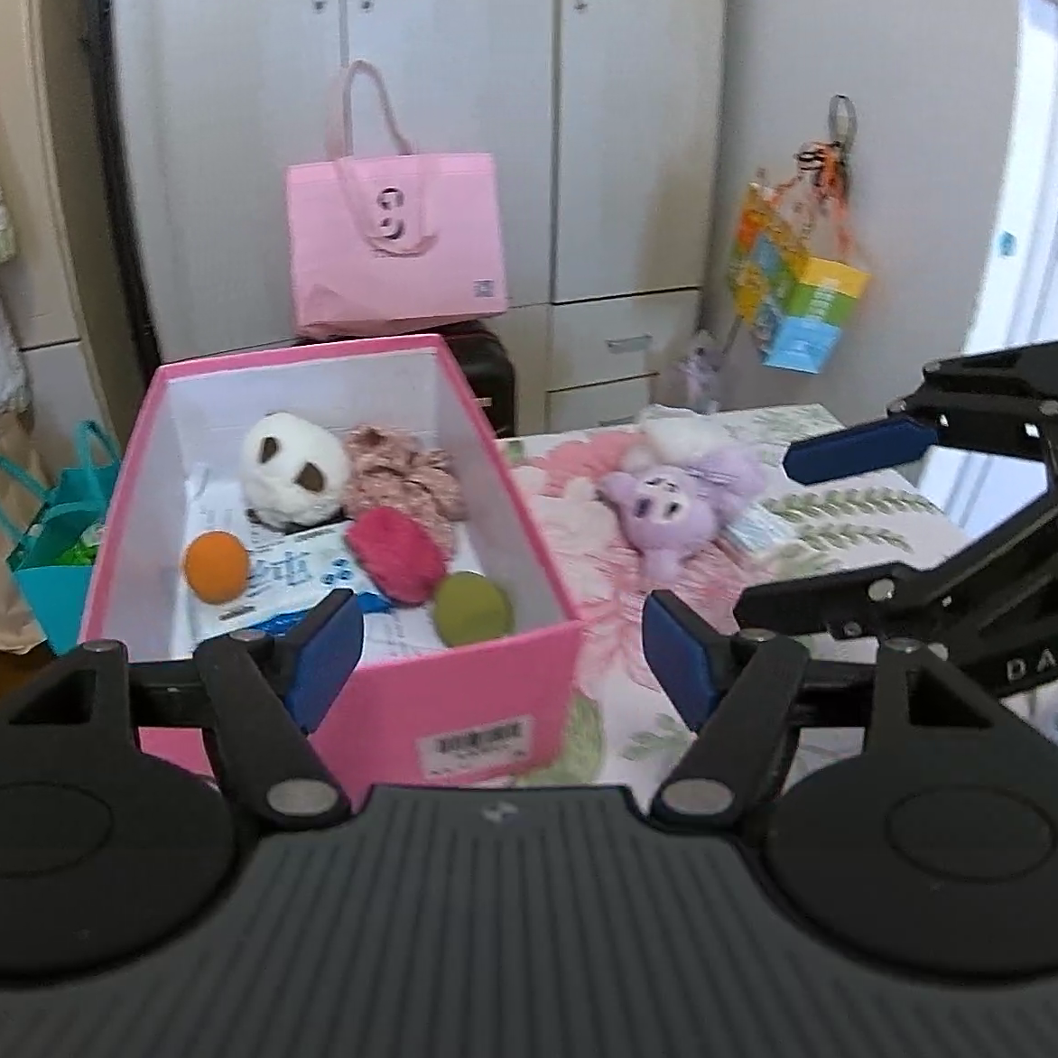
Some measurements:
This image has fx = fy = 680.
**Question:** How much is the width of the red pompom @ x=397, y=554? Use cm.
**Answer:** I'd say 4.3 centimeters.

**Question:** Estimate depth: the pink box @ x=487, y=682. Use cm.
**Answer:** Its depth is about 24.9 centimeters.

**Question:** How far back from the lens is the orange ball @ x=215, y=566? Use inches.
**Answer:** The orange ball @ x=215, y=566 sits about 14.0 inches away.

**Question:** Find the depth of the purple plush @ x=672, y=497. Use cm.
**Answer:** 43.8 centimeters or so.

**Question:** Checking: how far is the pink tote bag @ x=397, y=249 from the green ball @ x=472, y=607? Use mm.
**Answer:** Around 712 millimeters, point to point.

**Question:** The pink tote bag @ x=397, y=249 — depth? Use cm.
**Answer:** The camera is 95.6 centimeters from the pink tote bag @ x=397, y=249.

